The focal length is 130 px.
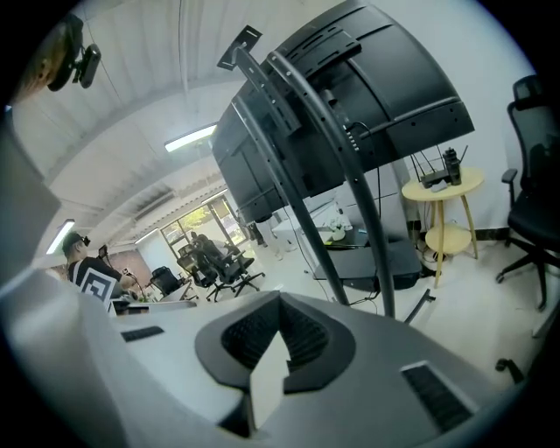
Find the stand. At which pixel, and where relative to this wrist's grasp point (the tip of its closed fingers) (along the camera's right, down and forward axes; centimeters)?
(341,158), offset (17.0, -22.4, 20.5)

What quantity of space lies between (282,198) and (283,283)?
1575 millimetres

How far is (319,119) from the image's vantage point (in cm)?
29.1

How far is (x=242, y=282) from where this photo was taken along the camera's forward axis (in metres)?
2.102

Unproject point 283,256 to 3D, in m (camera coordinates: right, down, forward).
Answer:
(0.079, 0.689, 2.671)

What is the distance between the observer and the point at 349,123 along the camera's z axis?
34.1 centimetres

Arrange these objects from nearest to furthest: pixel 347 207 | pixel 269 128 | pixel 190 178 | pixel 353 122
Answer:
pixel 353 122 < pixel 269 128 < pixel 347 207 < pixel 190 178

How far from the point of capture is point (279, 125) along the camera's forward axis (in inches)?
15.74

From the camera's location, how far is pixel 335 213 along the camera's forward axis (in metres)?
2.316

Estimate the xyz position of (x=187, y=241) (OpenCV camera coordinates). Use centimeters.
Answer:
(-358.4, 68.6, 450.4)

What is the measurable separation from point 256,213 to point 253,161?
0.280 meters

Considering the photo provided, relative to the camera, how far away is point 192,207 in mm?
4546

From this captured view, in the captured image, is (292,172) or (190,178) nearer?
(292,172)

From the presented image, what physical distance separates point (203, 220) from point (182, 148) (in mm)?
3077

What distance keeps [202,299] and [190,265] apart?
3.394ft

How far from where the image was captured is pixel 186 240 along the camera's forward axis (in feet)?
14.758

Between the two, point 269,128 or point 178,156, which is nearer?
point 269,128

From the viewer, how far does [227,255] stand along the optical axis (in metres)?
2.169
